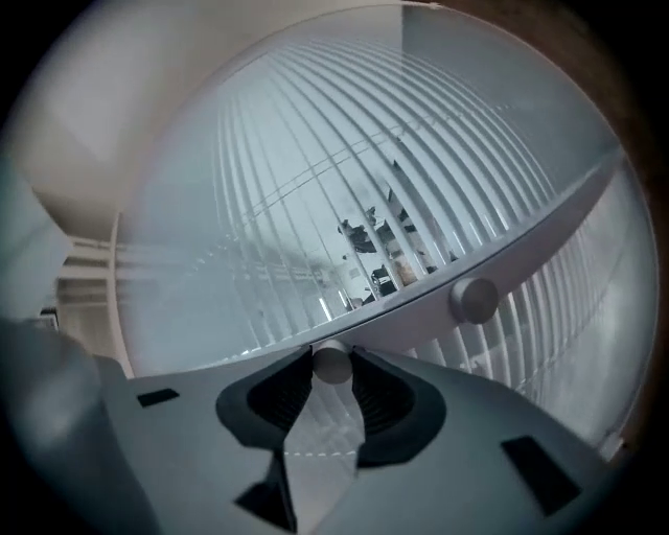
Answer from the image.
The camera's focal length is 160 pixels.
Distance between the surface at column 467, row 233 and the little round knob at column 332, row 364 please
~15.0 cm
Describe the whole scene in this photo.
A wide-angle wrist or gripper camera looks closely at a white surface with rows of ribs or slats and a plain pale band running across it. Two round knobs are visible near the band, and the gripper with its dark pads is in the foreground. Some dark, cluttered shapes show in the middle of the ribbed area, and pale shelf-like bars are off to the left.
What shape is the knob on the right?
It is round.
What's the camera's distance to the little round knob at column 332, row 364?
Around 10.3 cm.
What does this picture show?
It shows a fisheye view of a gripper with dark pads in front of a white, ribbed surface with round knobs.
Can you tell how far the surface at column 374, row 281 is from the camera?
Somewhere near 13.0 cm.
